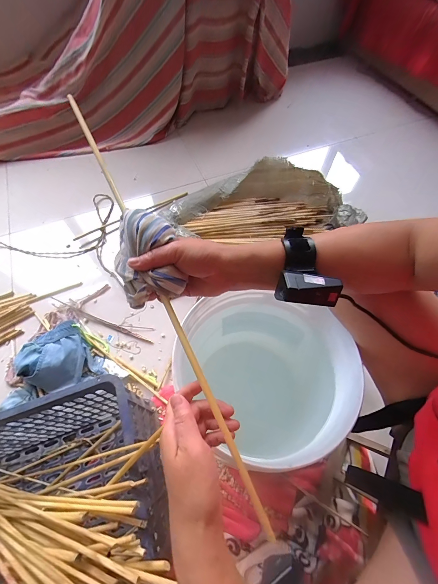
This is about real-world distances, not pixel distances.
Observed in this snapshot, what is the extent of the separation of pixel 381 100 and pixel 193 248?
4.940 feet

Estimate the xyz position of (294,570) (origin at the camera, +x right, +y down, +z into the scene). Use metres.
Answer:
(0.058, 0.217, 0.207)

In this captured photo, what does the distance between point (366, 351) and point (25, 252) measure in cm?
110.8

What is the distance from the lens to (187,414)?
26.0 centimetres

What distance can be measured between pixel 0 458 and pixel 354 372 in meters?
0.842

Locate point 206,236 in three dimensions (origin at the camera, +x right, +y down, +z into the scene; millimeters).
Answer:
(-45, -199, 945)

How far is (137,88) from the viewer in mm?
1173

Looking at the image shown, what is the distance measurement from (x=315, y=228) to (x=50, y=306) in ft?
3.196

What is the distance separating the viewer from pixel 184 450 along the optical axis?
236mm

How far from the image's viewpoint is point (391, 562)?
1.109ft

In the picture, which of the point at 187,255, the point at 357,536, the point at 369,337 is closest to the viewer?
the point at 187,255

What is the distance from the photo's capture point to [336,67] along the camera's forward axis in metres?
1.508

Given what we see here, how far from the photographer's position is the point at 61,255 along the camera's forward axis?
96.8 centimetres

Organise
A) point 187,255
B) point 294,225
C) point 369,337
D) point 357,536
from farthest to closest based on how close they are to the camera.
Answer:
1. point 294,225
2. point 357,536
3. point 369,337
4. point 187,255

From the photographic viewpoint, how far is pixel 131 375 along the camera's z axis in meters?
0.756

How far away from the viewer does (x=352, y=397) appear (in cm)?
41.9

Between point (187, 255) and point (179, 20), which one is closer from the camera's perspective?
point (187, 255)

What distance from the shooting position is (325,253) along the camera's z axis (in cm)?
30.6

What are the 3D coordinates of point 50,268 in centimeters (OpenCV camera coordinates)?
(-60.3, -8.2, 94.9)

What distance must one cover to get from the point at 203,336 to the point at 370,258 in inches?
16.52

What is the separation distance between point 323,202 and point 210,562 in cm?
113.0
